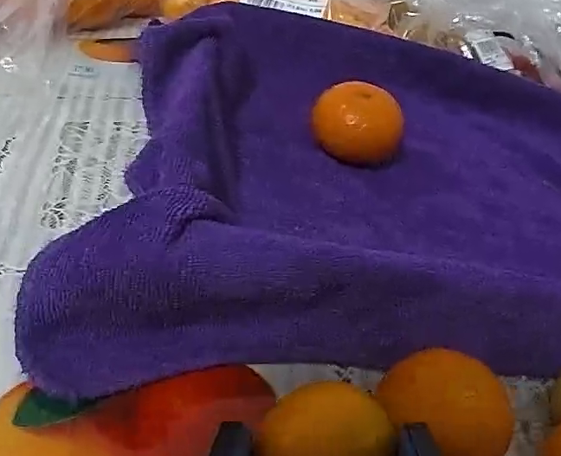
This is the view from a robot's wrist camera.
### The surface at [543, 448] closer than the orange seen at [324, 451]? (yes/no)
No

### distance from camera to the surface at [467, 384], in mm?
127 millimeters

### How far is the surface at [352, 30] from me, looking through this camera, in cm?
30.3 centimeters

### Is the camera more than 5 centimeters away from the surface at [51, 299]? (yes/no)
Yes

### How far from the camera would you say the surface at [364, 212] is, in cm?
21.6 centimeters

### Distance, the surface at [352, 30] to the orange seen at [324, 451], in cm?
26.0 centimeters

